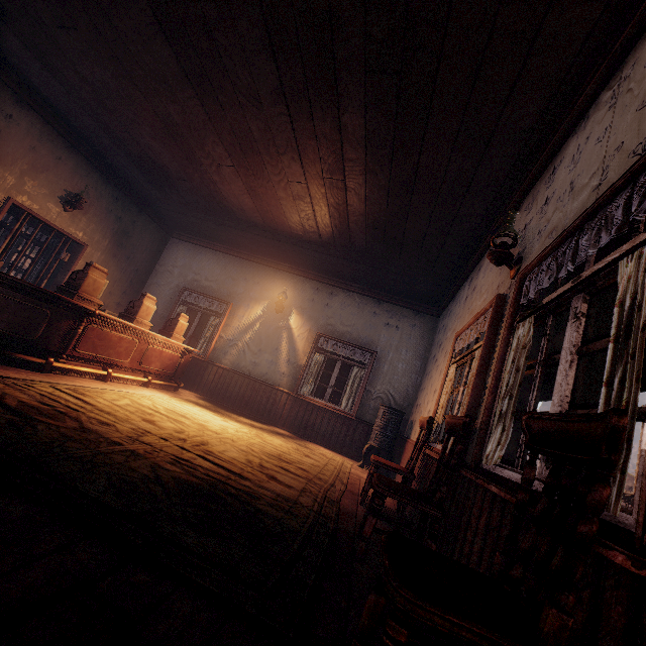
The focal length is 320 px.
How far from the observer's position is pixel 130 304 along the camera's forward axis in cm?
573

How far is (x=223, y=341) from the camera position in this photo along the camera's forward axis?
27.5 feet

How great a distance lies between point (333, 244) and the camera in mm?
6676

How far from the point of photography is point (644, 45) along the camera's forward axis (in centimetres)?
198

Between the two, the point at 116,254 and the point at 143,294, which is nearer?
the point at 143,294

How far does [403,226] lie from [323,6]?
3018 mm

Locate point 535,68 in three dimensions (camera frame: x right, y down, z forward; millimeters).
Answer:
(1700, -2039, 2584)

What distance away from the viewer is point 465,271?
17.9 ft

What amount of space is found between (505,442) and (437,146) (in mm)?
3136

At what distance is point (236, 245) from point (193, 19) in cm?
571

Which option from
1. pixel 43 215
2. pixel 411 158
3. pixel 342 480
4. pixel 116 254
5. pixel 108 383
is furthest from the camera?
pixel 116 254

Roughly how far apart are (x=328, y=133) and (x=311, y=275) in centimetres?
468

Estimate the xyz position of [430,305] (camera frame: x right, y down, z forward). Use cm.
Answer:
(259, -43, 779)

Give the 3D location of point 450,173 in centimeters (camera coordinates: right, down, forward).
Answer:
(153, -179, 387)

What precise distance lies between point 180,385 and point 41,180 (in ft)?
15.3

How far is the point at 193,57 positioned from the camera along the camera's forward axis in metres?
3.65

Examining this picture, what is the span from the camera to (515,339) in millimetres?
2359

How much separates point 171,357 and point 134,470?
15.6 feet

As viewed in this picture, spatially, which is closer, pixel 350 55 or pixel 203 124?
pixel 350 55

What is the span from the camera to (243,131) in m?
4.49

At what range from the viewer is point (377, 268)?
23.0 ft

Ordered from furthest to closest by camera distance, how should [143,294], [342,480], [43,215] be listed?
1. [43,215]
2. [143,294]
3. [342,480]

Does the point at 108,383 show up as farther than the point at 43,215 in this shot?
No
